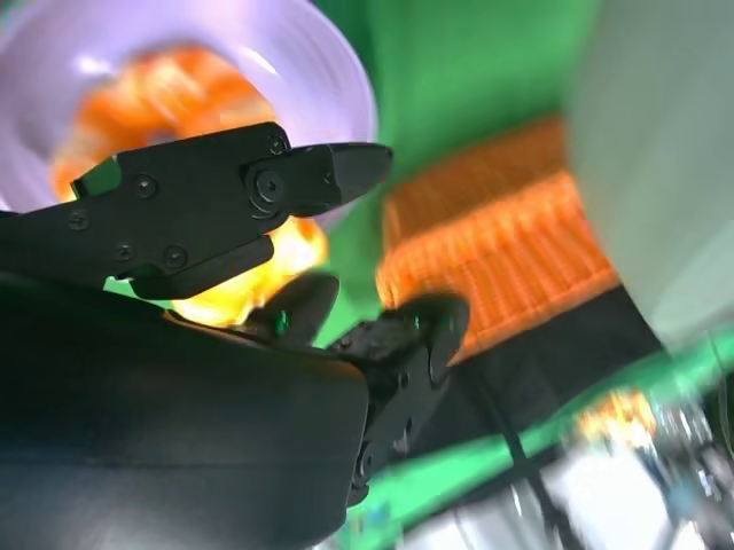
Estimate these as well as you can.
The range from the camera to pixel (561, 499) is 1307 millimeters.
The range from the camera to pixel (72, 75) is 202 millimeters.
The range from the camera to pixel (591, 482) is 1538 millimeters.
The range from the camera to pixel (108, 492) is 62 millimeters.
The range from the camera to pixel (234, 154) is 101 millimeters.
